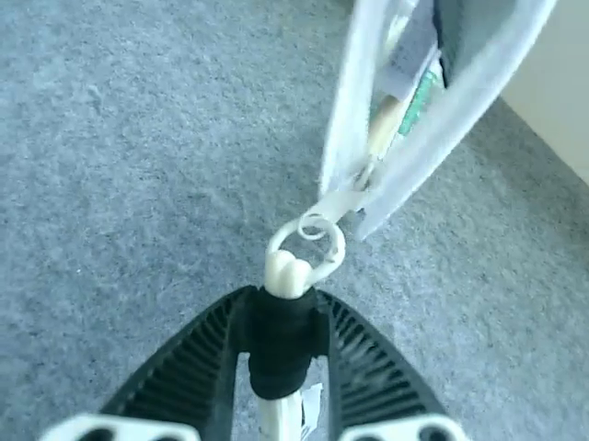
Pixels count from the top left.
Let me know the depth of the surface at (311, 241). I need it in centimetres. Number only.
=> 27.1
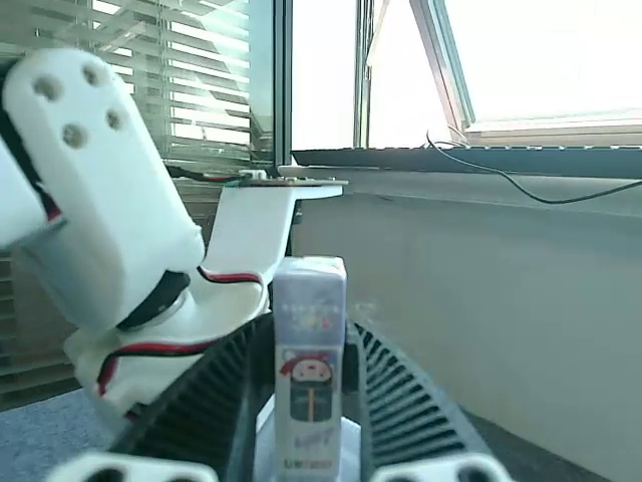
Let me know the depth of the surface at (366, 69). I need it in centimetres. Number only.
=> 88.4
